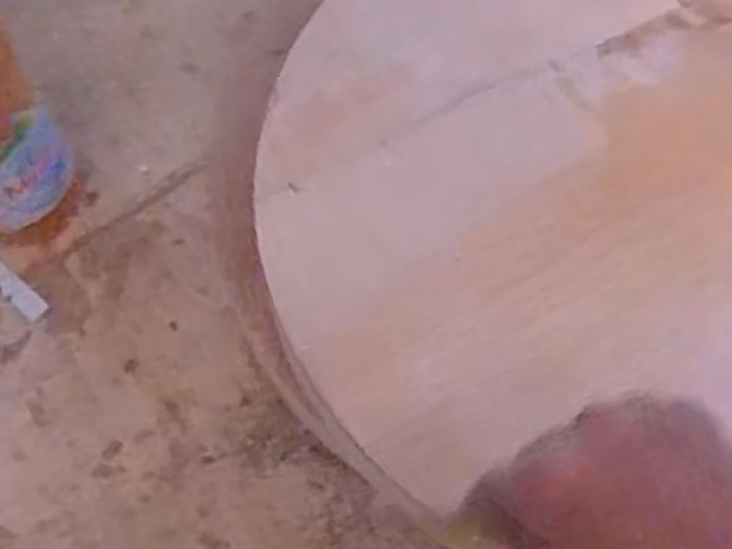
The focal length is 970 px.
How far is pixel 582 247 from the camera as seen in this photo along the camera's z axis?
0.560 meters

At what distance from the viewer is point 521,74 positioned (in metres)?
0.617

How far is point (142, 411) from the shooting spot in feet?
2.024

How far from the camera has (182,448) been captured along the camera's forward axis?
1.988 feet

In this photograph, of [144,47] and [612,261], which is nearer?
[612,261]

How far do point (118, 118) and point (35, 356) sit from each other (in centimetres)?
18.6

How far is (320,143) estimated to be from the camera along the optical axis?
0.591 meters

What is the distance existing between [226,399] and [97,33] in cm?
31.2

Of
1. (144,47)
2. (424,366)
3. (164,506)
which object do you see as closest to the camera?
(424,366)

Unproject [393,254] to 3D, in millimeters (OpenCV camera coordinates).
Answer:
(16, -12, 562)

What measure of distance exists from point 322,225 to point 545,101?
6.45 inches

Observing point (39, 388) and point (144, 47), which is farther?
point (144, 47)

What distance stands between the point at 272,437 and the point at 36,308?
184 mm

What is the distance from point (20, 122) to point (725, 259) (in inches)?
16.41

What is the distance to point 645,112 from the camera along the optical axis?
601 millimetres

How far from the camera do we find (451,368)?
53.2 cm

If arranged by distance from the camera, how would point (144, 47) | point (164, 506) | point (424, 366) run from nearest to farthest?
point (424, 366)
point (164, 506)
point (144, 47)

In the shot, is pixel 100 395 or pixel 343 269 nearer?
pixel 343 269

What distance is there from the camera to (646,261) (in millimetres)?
550

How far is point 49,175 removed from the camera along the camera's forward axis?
0.599 m

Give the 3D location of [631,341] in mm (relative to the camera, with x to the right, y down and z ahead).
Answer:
(144, 37, 529)

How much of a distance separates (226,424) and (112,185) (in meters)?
0.195

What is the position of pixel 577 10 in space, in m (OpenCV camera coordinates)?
(0.139, -0.173, 0.638)
